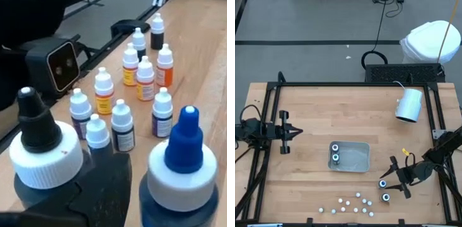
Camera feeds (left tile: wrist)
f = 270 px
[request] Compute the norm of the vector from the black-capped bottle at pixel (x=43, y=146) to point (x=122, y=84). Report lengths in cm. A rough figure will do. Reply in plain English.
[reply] The estimated distance from point (x=122, y=84) to the black-capped bottle at pixel (x=43, y=146) is 22 cm.
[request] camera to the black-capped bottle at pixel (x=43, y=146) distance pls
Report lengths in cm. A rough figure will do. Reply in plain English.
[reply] The distance between the lens and the black-capped bottle at pixel (x=43, y=146) is 11 cm.
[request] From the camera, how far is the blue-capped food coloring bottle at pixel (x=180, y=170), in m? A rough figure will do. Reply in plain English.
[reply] The camera is separated from the blue-capped food coloring bottle at pixel (x=180, y=170) by 0.09 m.
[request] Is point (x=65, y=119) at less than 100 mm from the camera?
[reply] No
